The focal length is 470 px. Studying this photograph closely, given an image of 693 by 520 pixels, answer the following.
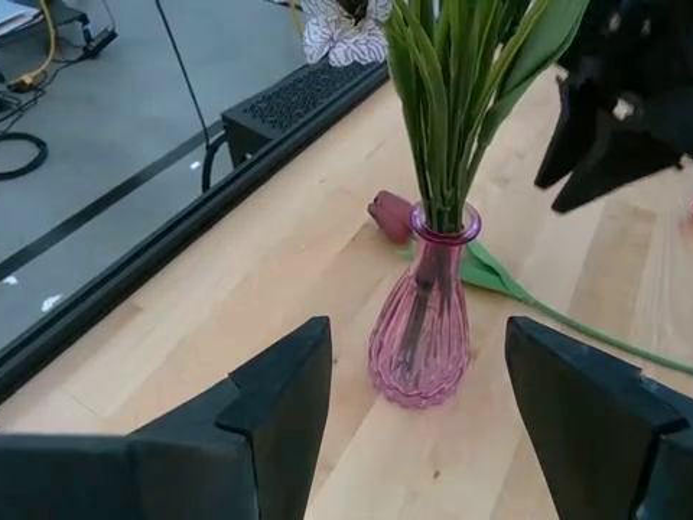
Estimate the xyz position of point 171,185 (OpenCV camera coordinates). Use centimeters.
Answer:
(-69.6, -29.6, 190.9)

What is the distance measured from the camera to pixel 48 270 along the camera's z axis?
161.9 centimetres

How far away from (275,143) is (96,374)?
0.900ft

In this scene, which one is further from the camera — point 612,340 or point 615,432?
point 612,340

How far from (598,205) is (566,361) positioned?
44.1 centimetres

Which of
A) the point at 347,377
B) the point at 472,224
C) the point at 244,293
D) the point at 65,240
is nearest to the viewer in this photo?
the point at 472,224

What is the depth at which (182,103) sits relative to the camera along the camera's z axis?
2330 millimetres

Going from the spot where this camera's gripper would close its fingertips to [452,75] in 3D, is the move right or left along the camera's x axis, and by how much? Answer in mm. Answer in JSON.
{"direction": "right", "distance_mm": 22}

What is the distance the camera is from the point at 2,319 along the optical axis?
1.49 m

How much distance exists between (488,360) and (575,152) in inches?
6.51

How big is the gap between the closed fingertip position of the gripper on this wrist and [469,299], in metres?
0.28

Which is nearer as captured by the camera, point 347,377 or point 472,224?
point 472,224

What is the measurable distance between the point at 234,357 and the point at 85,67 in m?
2.80

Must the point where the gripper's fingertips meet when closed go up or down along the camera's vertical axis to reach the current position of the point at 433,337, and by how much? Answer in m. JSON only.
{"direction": "down", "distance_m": 0.027}

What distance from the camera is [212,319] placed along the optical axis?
371mm

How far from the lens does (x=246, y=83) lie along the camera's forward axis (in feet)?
8.04

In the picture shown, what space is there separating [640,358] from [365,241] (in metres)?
0.24

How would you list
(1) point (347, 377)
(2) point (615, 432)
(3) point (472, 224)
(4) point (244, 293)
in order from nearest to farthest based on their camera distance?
(2) point (615, 432) → (3) point (472, 224) → (1) point (347, 377) → (4) point (244, 293)

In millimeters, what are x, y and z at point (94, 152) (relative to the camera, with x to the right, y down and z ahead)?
(-1076, -461, 2068)

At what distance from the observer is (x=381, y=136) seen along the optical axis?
1.767 ft

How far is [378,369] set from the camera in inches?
12.64

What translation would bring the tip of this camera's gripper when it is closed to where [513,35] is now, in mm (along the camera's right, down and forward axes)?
(41, -99, 52)

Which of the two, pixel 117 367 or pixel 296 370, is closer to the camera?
pixel 296 370

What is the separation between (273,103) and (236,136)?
119 millimetres

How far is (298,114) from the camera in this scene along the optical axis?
1.08 metres

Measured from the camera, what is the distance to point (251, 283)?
1.298 ft

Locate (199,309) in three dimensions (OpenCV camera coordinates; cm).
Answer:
(-11.6, 3.9, 37.8)
